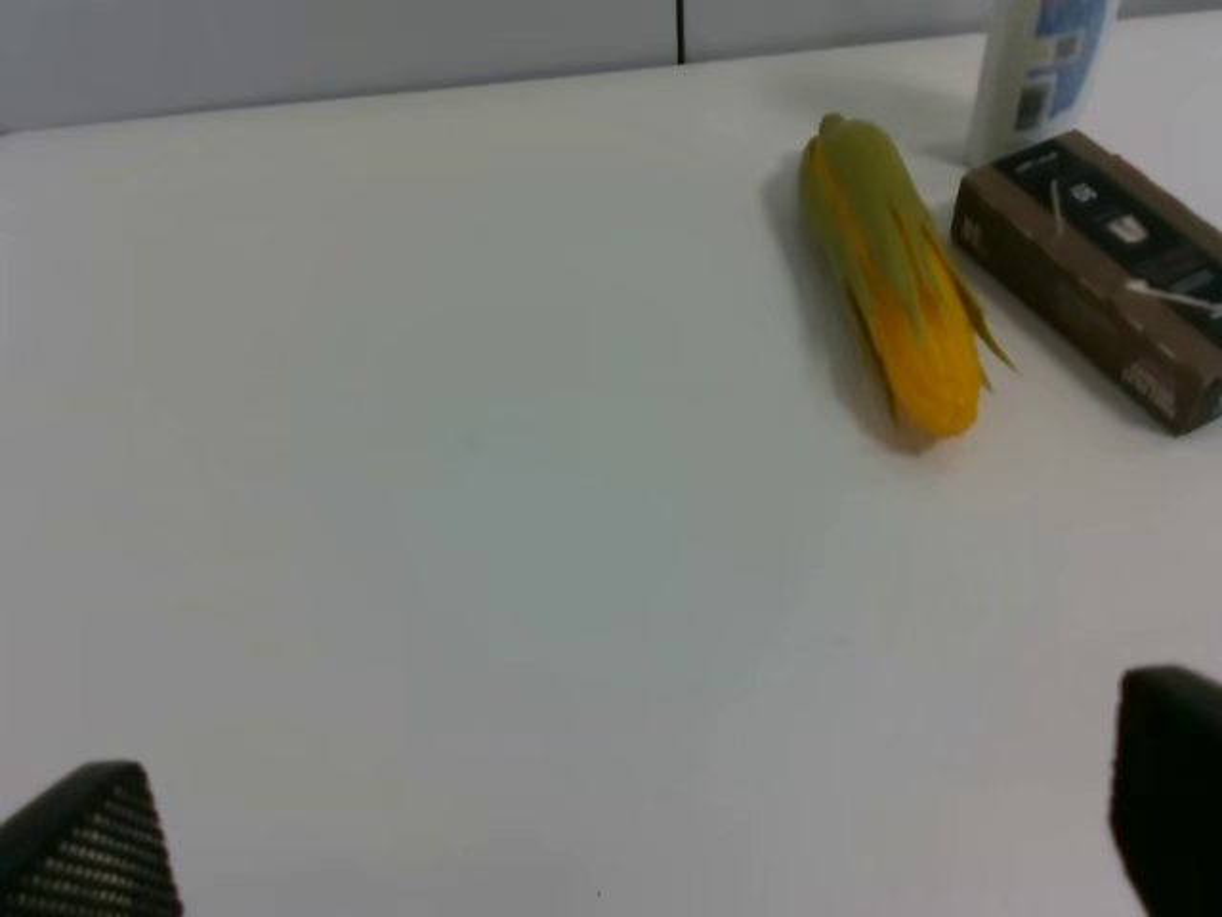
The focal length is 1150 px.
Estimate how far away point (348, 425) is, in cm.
52.6
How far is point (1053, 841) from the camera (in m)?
0.40
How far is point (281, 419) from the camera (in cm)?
53.0
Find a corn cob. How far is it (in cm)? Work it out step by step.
Location: (894, 287)
Opposite edges: (847, 297), (943, 250)
Span in pixels = sqrt((943 - 847)^2 + (297 - 250)^2) = 107 px
Actual span: about 4.7 cm
Depth = focal length * actual span / span in pixels = 1150 * 4.7 / 107 = 50.5 cm
